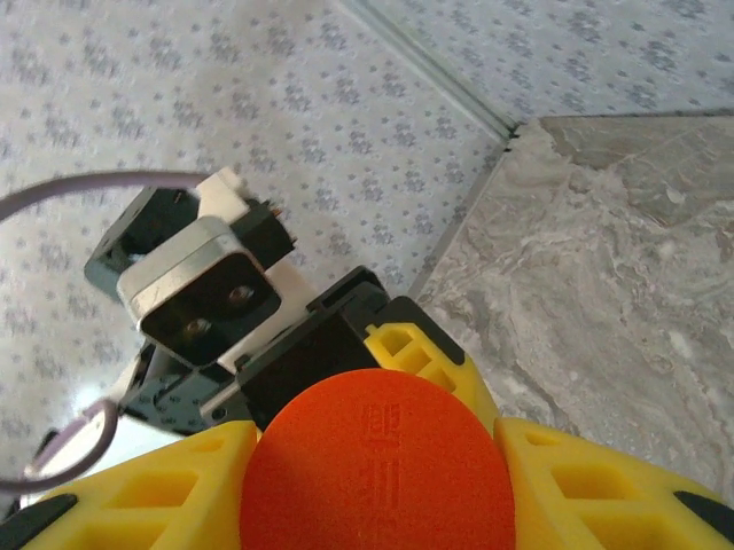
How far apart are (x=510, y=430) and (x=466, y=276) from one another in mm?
678

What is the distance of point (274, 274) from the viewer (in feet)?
0.623

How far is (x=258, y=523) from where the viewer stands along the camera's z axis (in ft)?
0.246

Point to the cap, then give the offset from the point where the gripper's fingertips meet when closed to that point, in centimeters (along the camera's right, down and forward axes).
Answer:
(379, 470), offset (0.1, -0.1, -1.5)

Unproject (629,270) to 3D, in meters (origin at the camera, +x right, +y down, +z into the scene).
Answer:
(0.300, -0.005, 0.512)

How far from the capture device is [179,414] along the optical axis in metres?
0.286

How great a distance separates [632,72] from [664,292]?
0.272m

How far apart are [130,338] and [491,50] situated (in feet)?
2.414

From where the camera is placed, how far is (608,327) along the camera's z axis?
19.79 inches

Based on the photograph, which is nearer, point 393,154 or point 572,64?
point 572,64

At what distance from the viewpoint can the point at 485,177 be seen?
0.876 m

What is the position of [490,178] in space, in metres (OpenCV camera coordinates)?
(0.224, -0.179, 0.821)

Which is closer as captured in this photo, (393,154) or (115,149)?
(115,149)

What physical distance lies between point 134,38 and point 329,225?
0.406 metres

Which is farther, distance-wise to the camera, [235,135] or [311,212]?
[311,212]

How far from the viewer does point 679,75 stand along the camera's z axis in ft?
1.630

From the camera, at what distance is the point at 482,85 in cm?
78.3

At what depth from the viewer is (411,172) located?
0.844m
